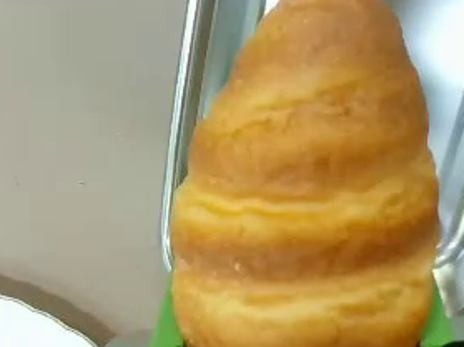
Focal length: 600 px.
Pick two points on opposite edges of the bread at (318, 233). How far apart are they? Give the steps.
Real size ≈ 5.2 cm
Endpoints: (172, 233), (439, 233)
Size in pixels = 439 − 172 = 267 px
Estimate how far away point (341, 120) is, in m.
0.103
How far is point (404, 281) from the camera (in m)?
0.107
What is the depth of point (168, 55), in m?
0.247
